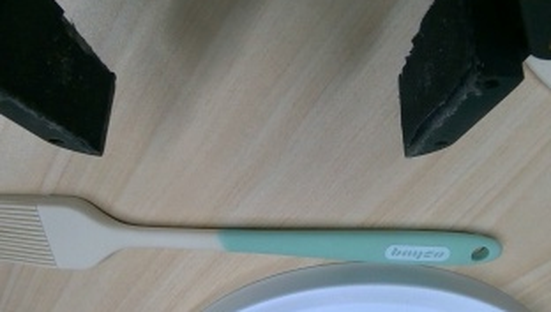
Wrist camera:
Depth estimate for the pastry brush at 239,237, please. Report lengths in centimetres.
14.8 centimetres.

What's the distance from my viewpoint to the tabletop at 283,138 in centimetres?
13.5 centimetres.

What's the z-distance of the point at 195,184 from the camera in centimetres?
14.5 centimetres.

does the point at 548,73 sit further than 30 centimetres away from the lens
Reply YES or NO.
NO.

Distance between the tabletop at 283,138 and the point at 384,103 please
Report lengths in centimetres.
3.6 centimetres.

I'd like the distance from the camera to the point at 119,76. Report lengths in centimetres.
12.8 centimetres.

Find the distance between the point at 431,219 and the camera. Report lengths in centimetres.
14.6 centimetres.

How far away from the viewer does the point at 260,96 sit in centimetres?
12.8 centimetres.

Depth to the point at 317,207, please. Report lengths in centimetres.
14.7 centimetres.

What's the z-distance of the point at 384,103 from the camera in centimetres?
12.7 centimetres.

